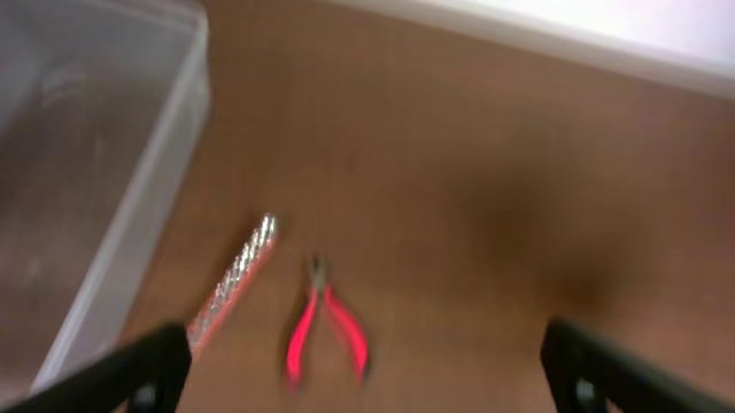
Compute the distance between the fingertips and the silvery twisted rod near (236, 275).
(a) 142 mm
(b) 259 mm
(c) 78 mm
(b)
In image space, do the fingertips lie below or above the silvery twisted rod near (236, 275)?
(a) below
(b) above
(a)
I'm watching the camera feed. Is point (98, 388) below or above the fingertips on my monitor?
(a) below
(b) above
(a)
